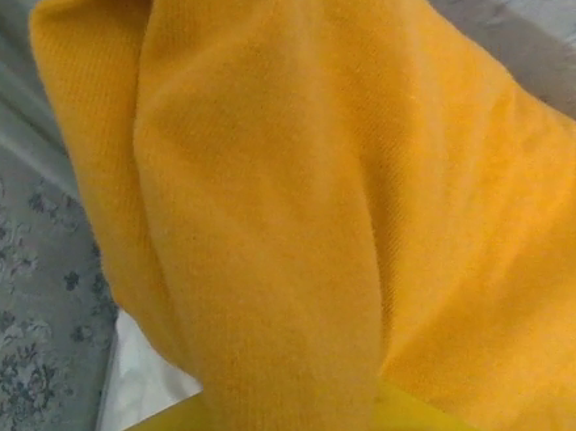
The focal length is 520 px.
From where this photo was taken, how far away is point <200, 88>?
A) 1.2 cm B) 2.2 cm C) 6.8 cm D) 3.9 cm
C
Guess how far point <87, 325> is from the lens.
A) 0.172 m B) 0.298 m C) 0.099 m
B
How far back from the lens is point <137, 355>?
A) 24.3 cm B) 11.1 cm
A
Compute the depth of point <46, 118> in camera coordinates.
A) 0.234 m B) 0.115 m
A
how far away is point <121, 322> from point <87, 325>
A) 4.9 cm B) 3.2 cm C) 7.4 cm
A
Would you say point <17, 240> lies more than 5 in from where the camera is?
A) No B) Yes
B
